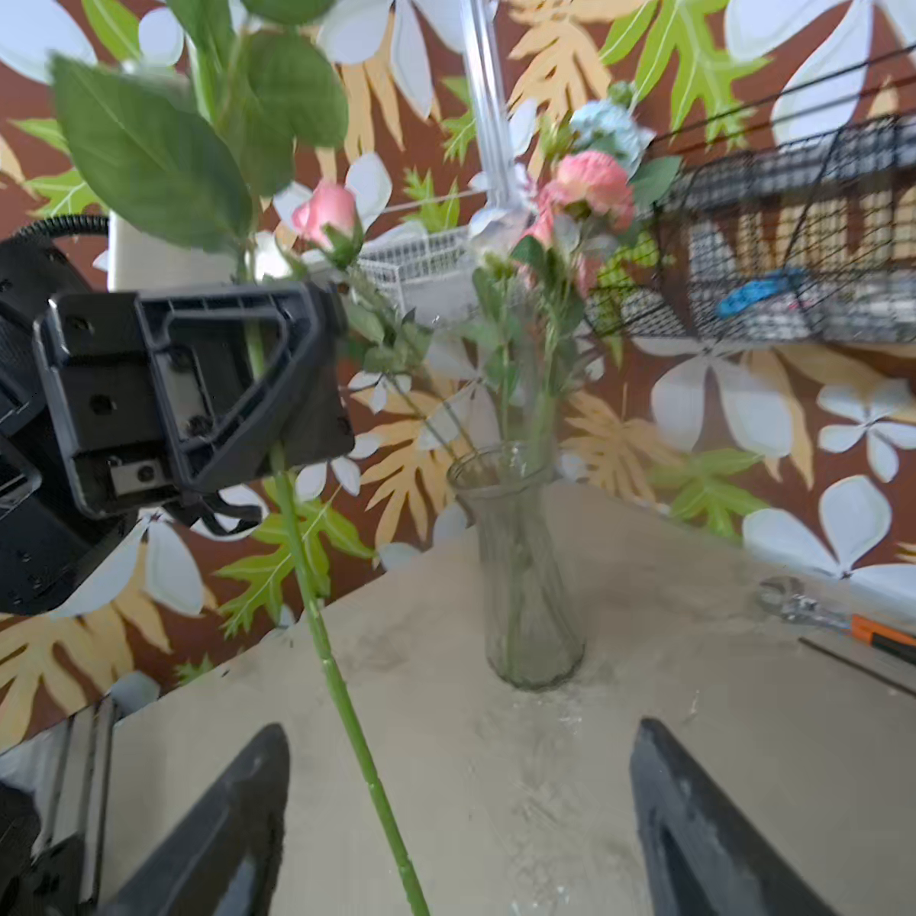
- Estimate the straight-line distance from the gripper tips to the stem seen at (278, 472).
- approximately 0.115m
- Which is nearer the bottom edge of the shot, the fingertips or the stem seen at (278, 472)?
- the fingertips
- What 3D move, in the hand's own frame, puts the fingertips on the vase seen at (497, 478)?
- right: 0.034m; down: 0.141m; forward: 0.354m
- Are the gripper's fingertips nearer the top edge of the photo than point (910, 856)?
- yes
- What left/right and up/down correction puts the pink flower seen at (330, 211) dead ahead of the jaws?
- left: 0.107m; up: 0.068m
